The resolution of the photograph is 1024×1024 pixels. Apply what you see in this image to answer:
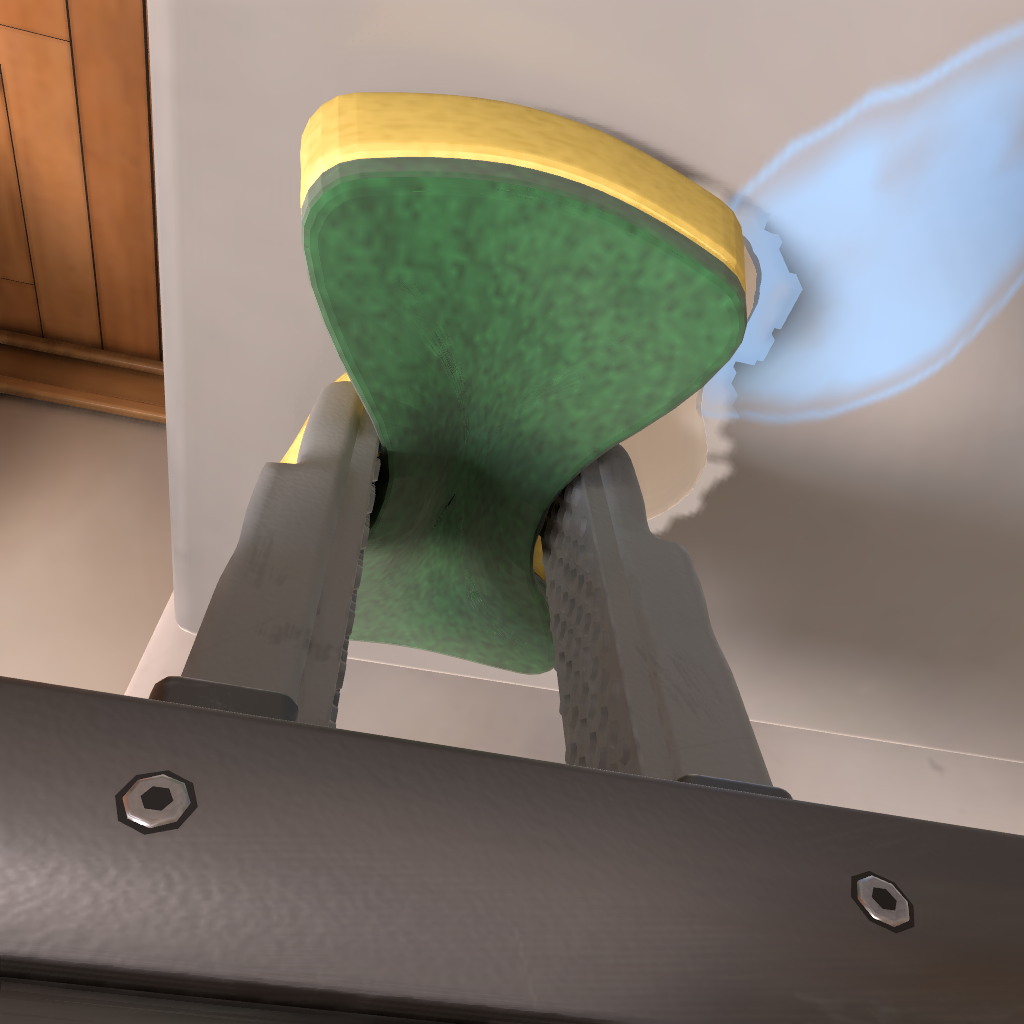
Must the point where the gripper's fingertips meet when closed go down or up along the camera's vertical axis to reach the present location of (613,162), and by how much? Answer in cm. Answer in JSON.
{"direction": "up", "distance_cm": 4.0}

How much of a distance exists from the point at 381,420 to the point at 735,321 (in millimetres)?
49

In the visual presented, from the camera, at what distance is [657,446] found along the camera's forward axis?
18.6 centimetres

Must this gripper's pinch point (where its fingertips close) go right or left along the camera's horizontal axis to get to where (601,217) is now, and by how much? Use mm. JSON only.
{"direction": "right", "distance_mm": 19}

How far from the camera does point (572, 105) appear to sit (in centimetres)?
13.9

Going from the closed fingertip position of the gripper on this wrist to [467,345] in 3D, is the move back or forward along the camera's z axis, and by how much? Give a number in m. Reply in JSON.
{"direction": "back", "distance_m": 0.027}

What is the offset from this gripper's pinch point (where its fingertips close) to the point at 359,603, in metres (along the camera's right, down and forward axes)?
(-0.020, 0.025, 0.013)

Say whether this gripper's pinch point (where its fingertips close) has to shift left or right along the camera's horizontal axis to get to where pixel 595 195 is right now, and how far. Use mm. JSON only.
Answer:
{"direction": "right", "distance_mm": 18}

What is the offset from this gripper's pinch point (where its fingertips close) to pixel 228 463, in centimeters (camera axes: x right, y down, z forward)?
(-5.3, -0.2, 4.2)

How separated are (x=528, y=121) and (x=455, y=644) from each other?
96 mm

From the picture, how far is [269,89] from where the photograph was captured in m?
0.138

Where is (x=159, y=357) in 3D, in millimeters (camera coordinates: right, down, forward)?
(-477, -209, 1227)

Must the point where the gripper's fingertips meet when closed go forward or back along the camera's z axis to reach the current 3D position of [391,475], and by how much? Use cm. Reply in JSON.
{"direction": "back", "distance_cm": 1.9}

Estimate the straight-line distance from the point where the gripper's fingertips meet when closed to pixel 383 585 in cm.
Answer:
2.8

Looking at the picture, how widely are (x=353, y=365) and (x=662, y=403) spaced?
0.043 metres

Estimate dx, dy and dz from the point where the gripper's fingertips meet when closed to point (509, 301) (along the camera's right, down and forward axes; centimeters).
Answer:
(0.7, -2.0, -3.2)

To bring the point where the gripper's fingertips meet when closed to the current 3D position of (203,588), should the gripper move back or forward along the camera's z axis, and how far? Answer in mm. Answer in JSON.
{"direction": "forward", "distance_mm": 73}

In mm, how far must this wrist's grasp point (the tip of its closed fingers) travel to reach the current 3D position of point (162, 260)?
66

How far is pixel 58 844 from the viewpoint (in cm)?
5.2

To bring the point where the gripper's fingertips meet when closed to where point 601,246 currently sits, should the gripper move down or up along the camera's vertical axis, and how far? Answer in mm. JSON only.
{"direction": "up", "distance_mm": 25}
